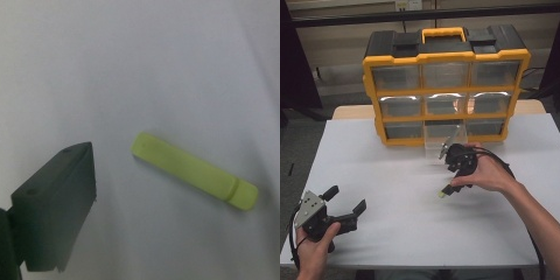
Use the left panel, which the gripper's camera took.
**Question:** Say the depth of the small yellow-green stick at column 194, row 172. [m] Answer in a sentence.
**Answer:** The camera is separated from the small yellow-green stick at column 194, row 172 by 0.128 metres.

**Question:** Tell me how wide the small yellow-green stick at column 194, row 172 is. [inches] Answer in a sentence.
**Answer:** Edge to edge, the small yellow-green stick at column 194, row 172 spans 0.5 inches.

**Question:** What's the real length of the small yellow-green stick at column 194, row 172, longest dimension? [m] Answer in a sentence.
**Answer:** In real life, the small yellow-green stick at column 194, row 172 is about 0.068 metres long.

